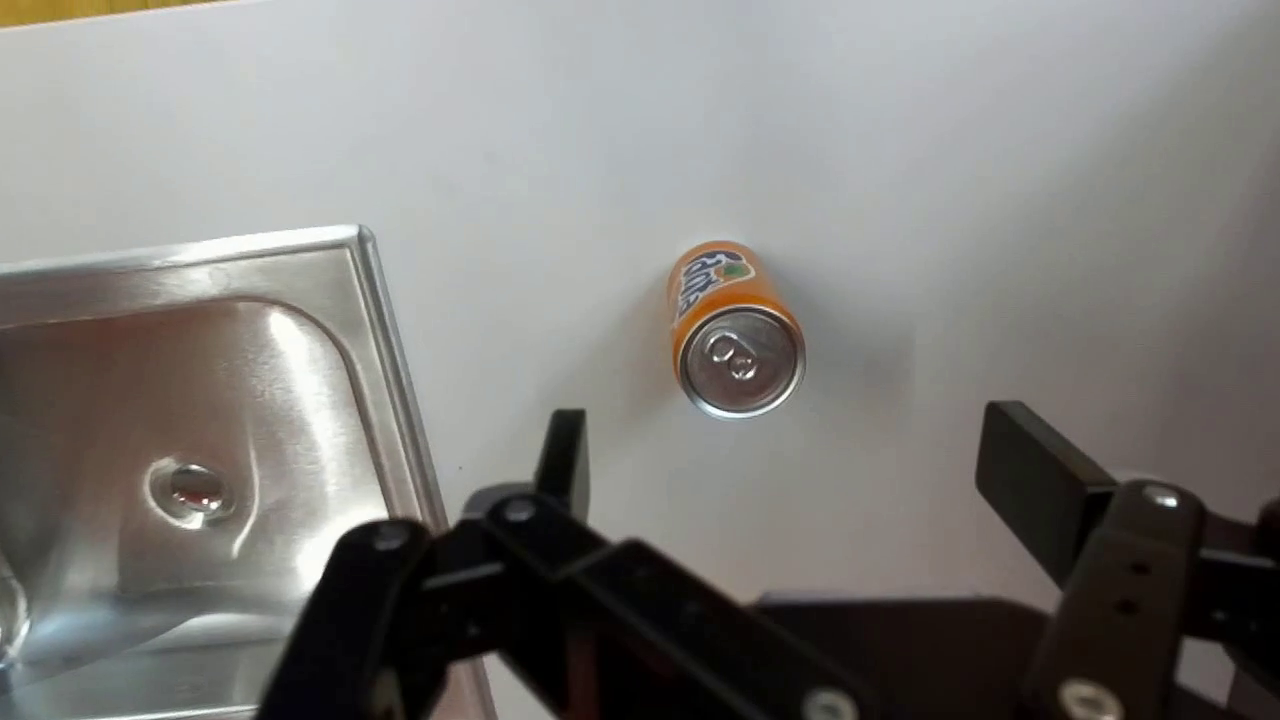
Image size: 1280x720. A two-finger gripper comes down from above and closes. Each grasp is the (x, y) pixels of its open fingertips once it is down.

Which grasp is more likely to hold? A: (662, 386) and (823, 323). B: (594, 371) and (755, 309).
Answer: A

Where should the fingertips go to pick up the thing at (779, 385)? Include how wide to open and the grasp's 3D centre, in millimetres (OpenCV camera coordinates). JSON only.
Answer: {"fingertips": [[651, 357], [816, 311]], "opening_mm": 78, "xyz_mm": [40, -8, 335]}

